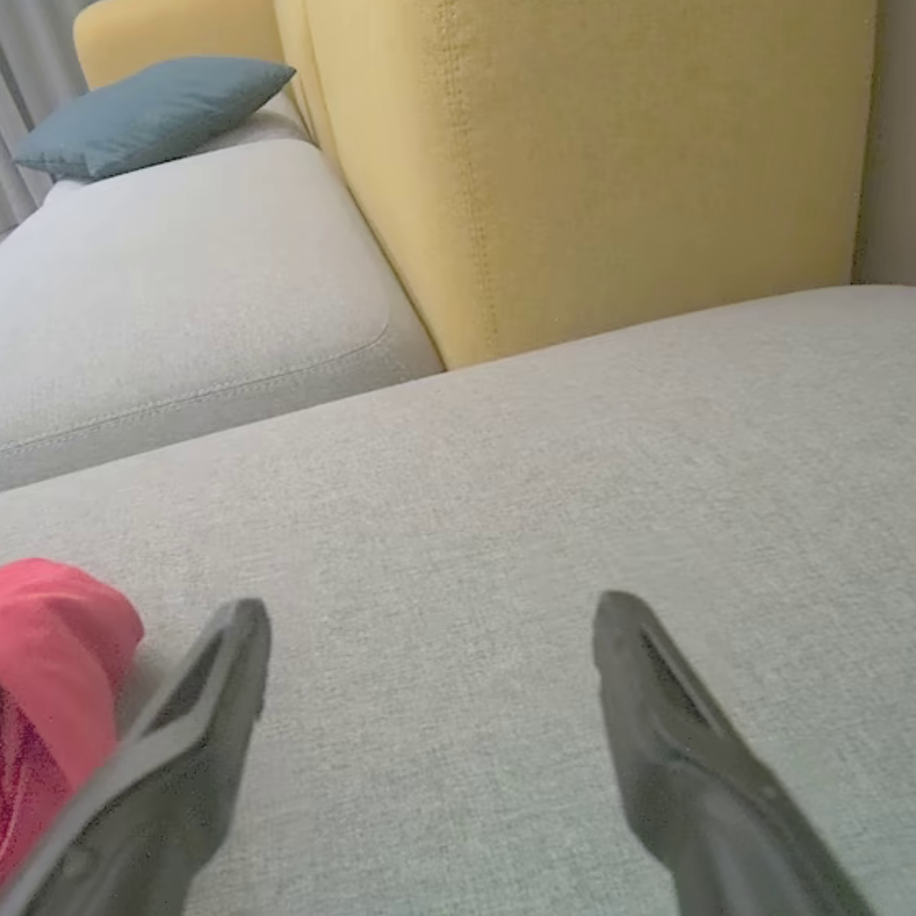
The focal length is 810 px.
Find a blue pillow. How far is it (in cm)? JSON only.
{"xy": [131, 126], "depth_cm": 150.8}
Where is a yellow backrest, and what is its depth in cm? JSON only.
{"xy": [583, 64], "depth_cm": 48.7}
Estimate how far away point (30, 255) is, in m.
1.028
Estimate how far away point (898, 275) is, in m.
0.570
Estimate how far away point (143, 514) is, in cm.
38.5
